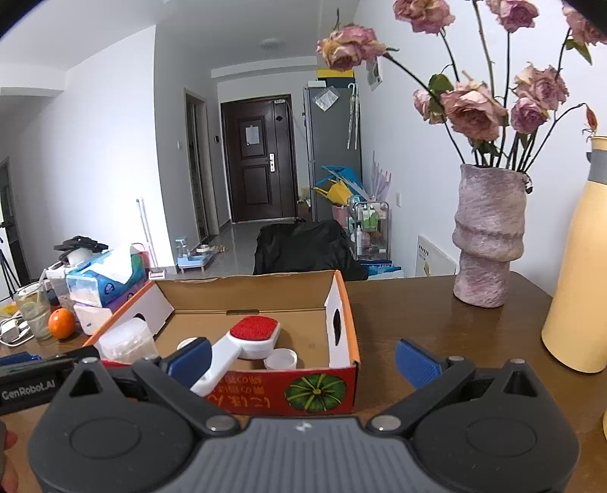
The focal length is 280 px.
What's the z-distance of the spot at pixel 81,330 from the camera? A rough figure will do.
around 43 cm
Roughly how far is the spot at pixel 247,336 from the spot at pixel 447,244 in the actual scene? A rough figure will do.
around 107 cm
Between the spot at pixel 247,336 and the spot at pixel 179,175, how much farther out is the latter? A rough figure will do.
around 254 cm
please estimate depth for the spot at pixel 354,178
A rough figure will do.
around 244 cm
